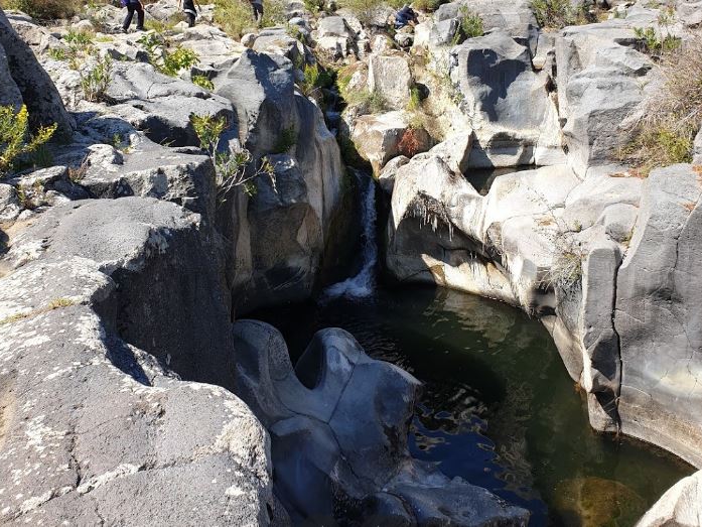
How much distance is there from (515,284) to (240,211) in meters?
5.55

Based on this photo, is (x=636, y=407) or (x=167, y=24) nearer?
(x=636, y=407)

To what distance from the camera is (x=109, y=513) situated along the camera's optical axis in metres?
3.18

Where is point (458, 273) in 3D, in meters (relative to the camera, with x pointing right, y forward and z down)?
(2.62, 15.79, 0.25)

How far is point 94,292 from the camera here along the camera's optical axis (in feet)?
16.0

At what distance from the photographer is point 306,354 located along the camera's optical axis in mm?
10420

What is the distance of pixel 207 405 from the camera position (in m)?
3.81

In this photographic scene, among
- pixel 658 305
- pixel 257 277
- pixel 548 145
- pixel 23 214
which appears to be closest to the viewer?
pixel 23 214

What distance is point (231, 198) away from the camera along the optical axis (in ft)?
37.4

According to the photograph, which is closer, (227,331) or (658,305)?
(227,331)

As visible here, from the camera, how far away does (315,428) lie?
8.62m

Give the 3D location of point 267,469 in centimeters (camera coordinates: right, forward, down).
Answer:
(-47, 361, 114)

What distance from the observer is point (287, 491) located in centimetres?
773

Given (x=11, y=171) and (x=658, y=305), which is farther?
(x=658, y=305)

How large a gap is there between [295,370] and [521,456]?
3.85m

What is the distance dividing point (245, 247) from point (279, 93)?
3.48 meters

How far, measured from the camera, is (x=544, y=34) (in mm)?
21708

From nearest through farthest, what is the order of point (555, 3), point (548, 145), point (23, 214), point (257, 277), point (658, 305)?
point (23, 214), point (658, 305), point (257, 277), point (548, 145), point (555, 3)

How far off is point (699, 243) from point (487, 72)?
12205 mm

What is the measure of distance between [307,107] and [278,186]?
334 cm

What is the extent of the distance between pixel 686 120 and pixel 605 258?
3.59 metres

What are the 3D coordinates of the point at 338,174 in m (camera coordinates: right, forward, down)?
(-0.32, 17.37, -2.37)

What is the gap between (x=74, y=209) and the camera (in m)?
6.61
